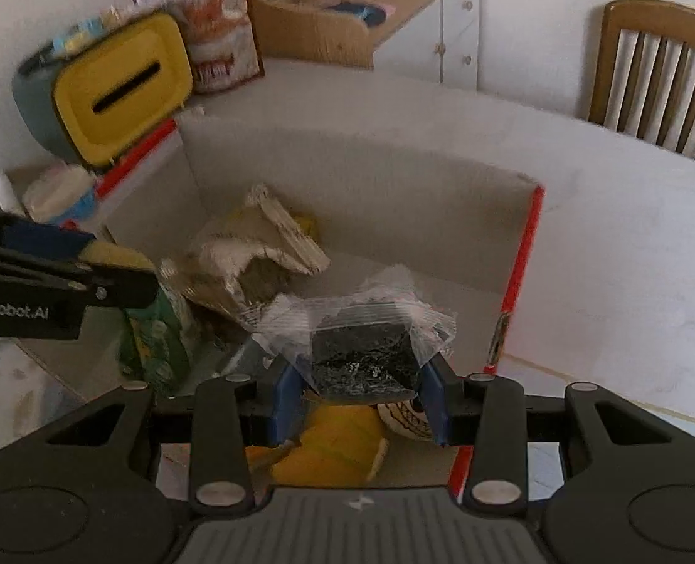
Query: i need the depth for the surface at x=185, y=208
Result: Around 37.5 cm
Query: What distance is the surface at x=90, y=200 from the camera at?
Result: Around 40.3 cm
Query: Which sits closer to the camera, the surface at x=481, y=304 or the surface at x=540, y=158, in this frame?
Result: The surface at x=481, y=304
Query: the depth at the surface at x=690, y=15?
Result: Around 61.6 cm
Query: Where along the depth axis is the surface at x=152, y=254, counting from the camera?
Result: Around 35.2 cm
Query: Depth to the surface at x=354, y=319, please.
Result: Around 13.1 cm
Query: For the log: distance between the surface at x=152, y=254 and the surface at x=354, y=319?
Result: Around 27.3 cm
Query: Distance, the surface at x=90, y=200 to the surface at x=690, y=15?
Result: Around 103.4 cm
